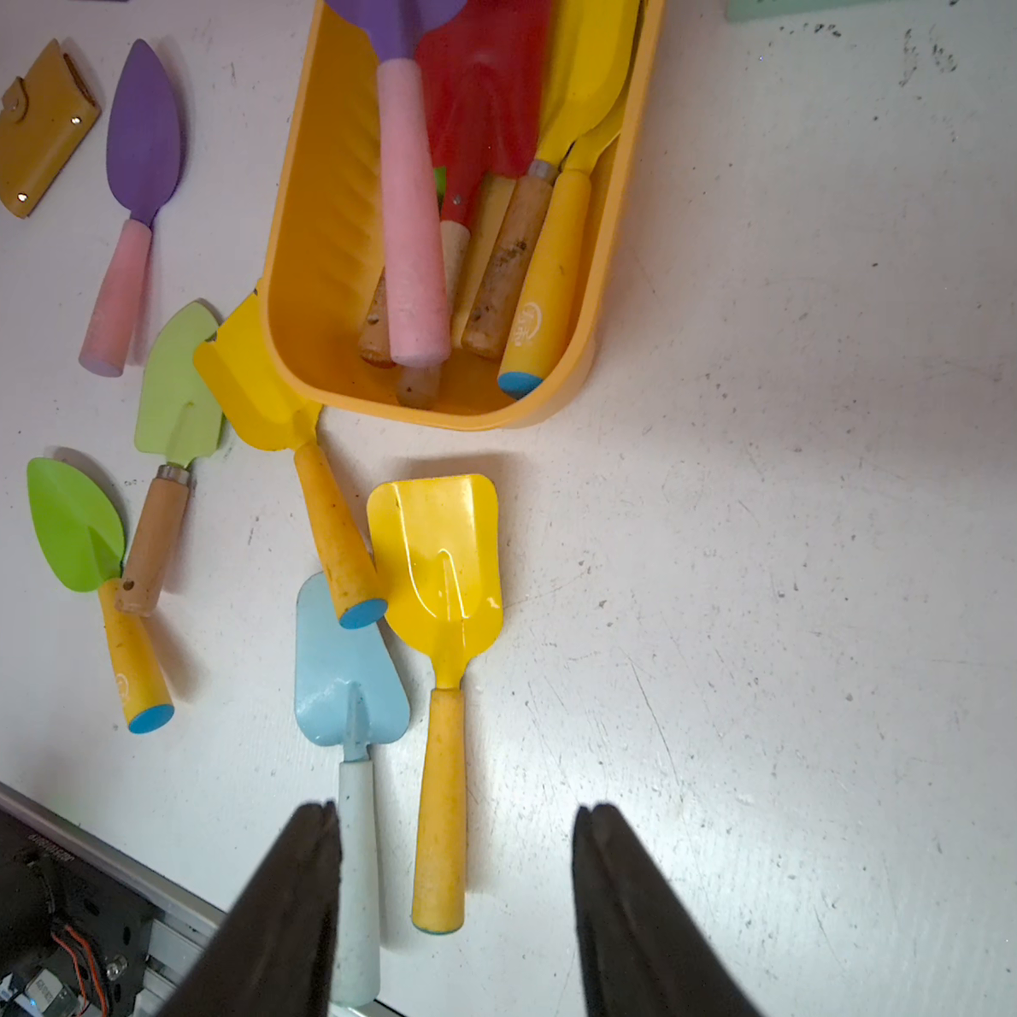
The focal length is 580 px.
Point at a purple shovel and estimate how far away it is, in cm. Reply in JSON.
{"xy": [144, 122], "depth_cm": 39.9}
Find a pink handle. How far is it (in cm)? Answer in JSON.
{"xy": [115, 311], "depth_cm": 37.7}
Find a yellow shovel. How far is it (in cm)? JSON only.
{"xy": [269, 414], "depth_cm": 35.2}
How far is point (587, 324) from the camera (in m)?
0.23
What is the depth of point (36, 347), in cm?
44.5
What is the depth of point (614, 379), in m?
0.28
